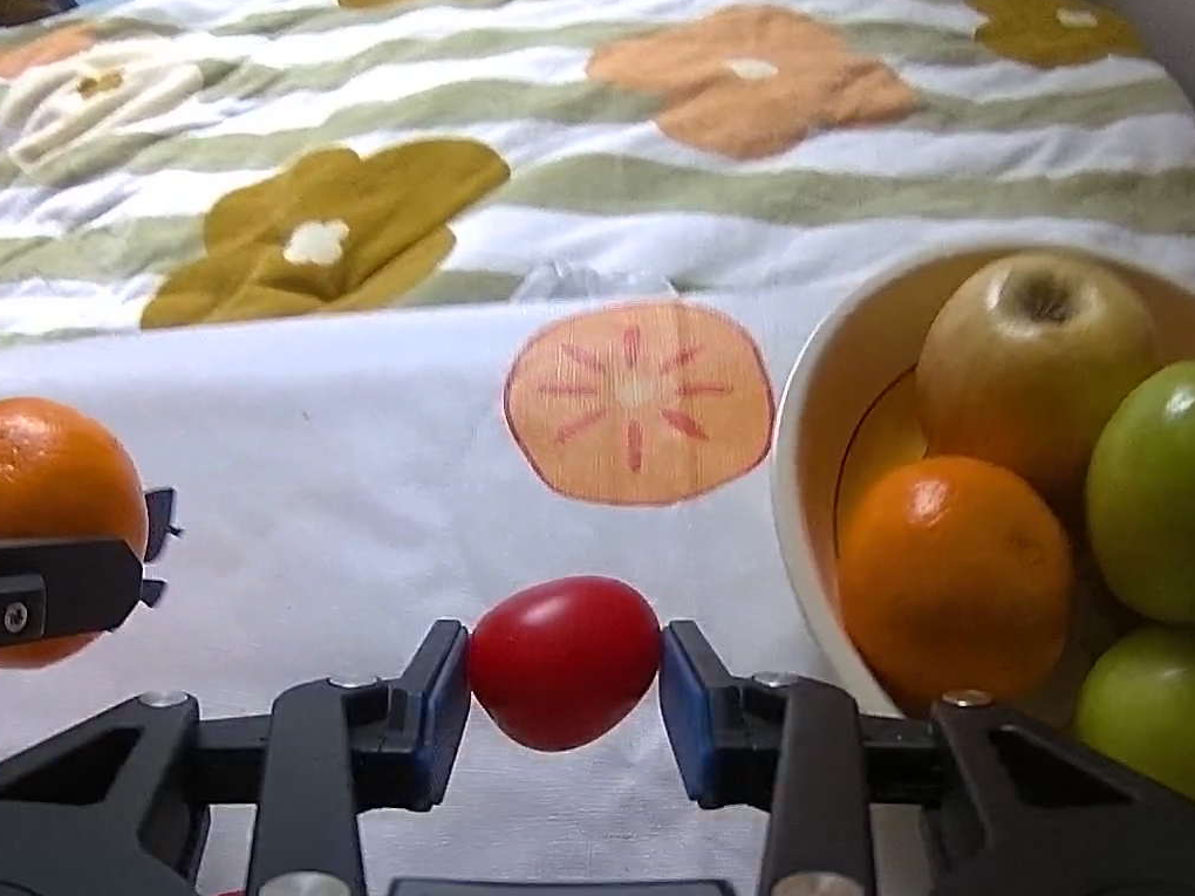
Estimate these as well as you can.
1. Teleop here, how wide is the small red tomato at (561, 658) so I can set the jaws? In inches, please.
I'd put it at 1.2 in.
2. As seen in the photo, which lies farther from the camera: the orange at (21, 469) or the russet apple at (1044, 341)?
The russet apple is the farther one.
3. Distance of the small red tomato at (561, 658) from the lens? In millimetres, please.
The small red tomato at (561, 658) sits about 127 mm away.
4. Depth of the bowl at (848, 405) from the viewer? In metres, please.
Estimated at 0.232 m.
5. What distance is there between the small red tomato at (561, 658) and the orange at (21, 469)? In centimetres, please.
My estimate is 11.0 cm.
